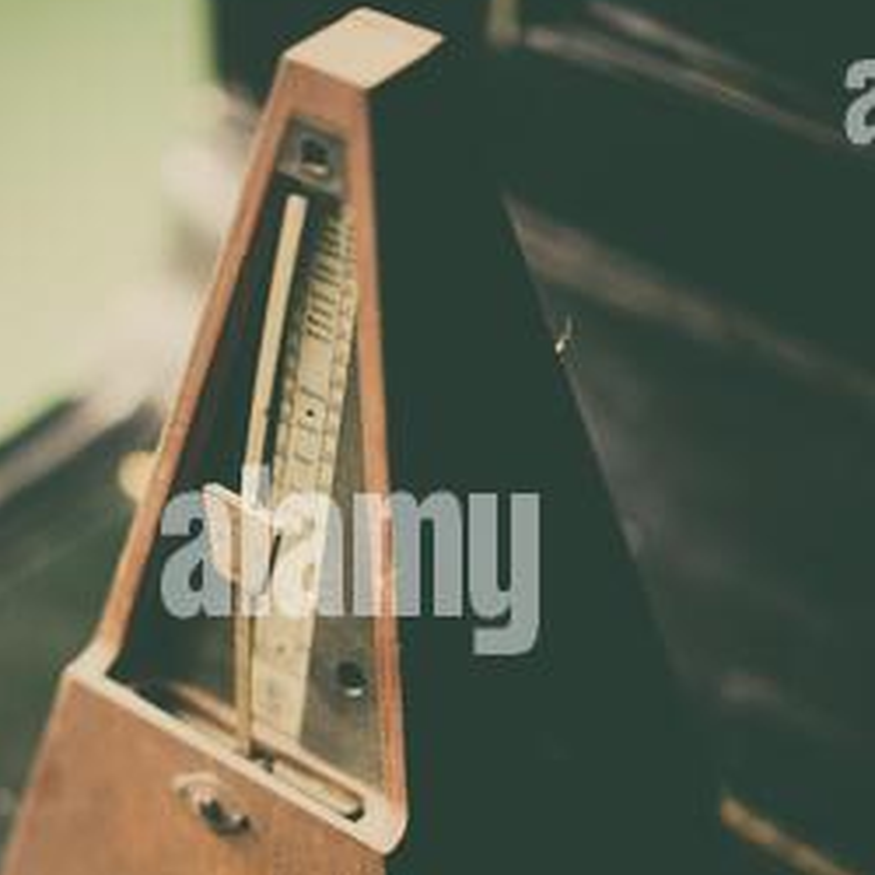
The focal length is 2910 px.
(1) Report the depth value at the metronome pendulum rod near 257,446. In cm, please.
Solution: about 56.3 cm
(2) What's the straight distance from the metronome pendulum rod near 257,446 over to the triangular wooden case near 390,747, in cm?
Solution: about 6.5 cm
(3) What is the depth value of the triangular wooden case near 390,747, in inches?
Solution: about 22.5 in
